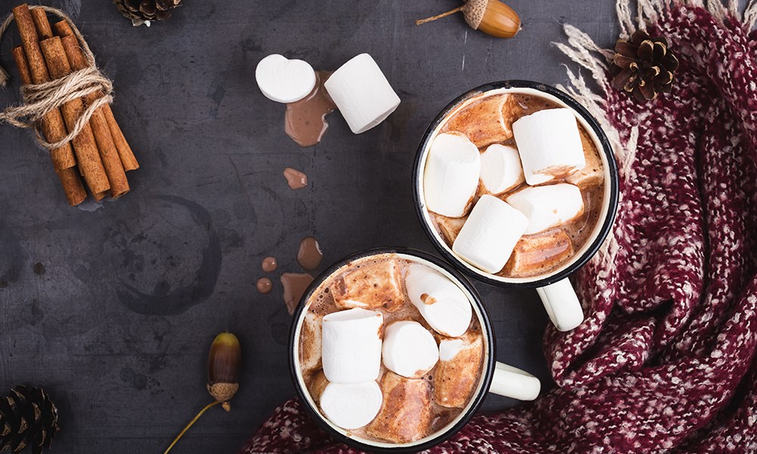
Q1. Which has the larger distance to the camera, point (742, 40) or the marshmallow seen at (451, 175)?
A1. Point (742, 40)

Q2. Which has the larger distance to the camera, the white enamel mug seen at (558, 278) or point (649, 315)?
A2. Point (649, 315)

Q3. At what distance from the camera does the cinnamon stick seen at (99, 125) appear, in m?
A3. About 0.440 m

Q4. How far away from the viewer does the acorn seen at (224, 368) sit, in m?
A4. About 0.448 m

Q5. I'd like the distance from the camera to point (207, 203). (in m)
A5. About 0.457 m

Q6. At what distance from the camera does point (254, 41) appear, in m?
A6. About 0.455 m

